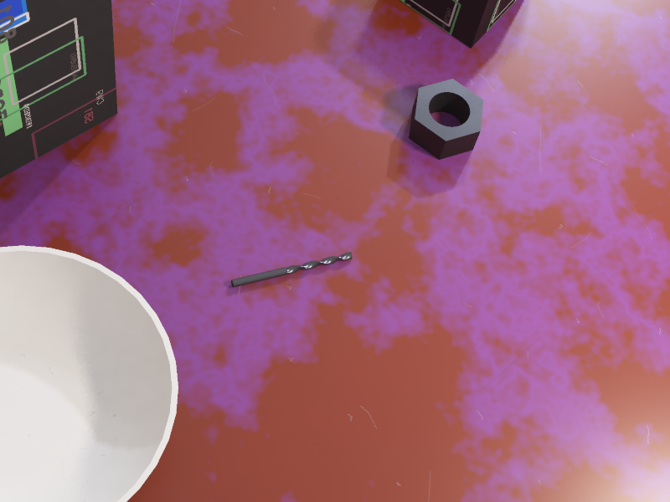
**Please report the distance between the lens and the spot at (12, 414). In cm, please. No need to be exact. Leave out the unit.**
62

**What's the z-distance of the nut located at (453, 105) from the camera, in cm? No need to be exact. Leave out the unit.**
73

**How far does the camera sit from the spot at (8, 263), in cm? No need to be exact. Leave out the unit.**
63

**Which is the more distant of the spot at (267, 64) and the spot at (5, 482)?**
spot at (267, 64)

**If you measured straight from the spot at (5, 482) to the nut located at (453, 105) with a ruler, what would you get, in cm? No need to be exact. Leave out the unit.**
33

